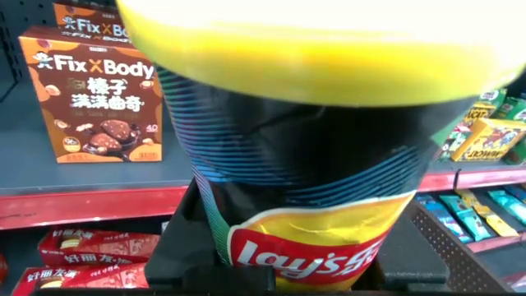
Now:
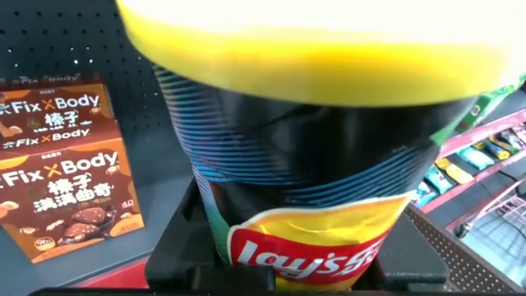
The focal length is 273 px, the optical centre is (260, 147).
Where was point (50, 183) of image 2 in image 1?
[90, 79]
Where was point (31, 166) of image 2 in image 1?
[79, 55]
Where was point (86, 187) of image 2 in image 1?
[120, 95]
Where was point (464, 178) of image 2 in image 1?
[507, 231]
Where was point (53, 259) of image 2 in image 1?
[75, 164]
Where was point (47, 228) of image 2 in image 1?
[77, 129]
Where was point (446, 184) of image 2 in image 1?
[484, 232]
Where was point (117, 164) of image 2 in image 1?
[151, 80]
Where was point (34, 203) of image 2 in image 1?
[73, 96]
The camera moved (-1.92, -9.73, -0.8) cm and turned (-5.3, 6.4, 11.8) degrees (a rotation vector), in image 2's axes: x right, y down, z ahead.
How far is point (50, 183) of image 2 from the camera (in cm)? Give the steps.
Same point in image 1: (90, 79)
Lens distortion: small
Without the rotation = (90, 79) rotated by (5.3, -6.4, -11.8) degrees = (25, 89)
Parallax in y = 89 - 183 = -94 px
Pixels from centre = 89 - 147 = -58 px
Depth = (focal length × move down - pixels from centre × move ahead) / parallax = (273 × (-9.73) - (-58) × (-0.8)) / (-94) = (-2656.29 - 46.4) / (-94) = -2702.69 / (-94) = 28.8 cm
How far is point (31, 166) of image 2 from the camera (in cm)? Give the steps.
Same point in image 1: (79, 55)
Lens distortion: small
Without the rotation = (79, 55) rotated by (5.3, -6.4, -11.8) degrees = (4, 64)
Parallax in y = 64 - 166 = -102 px
Pixels from centre = 64 - 147 = -83 px
Depth = (focal length × move down - pixels from centre × move ahead) / parallax = (273 × (-9.73) - (-83) × (-0.8)) / (-102) = (-2656.29 - 66.4) / (-102) = -2722.69 / (-102) = 26.7 cm
